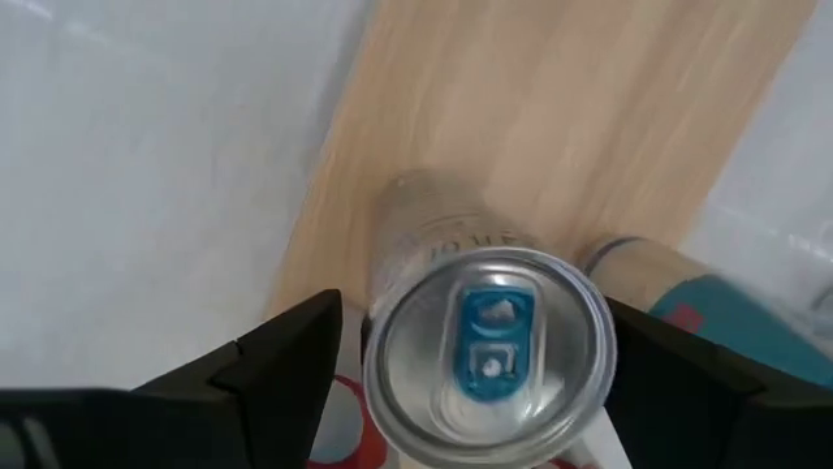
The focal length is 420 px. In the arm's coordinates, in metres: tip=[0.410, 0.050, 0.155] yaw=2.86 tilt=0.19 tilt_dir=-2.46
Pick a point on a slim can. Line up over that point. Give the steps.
Slim can: at (484, 341)
Where the gripper would land: (458, 309)
Gap right in the image ≈ 0.000 m
Gap up in the image ≈ 0.002 m
Image right, in the arm's axes = (cos(yaw), sin(yaw)) = (cos(2.86), sin(2.86)) = (-0.961, 0.278)
Image up, in the arm's axes = (-sin(yaw), cos(yaw)) = (-0.278, -0.961)
Move = gap right · image right + gap up · image up = 0.000 · (-0.961, 0.278) + 0.002 · (-0.278, -0.961) = (-0.001, -0.002) m
New position = tip + move = (0.410, 0.050) + (-0.001, -0.002) = (0.409, 0.048) m
Distance to move = √((-0.001)² + (-0.002)²) = 0.002 m
Lined up already (within 0.02 m)? 0.002 < 0.02, so yes
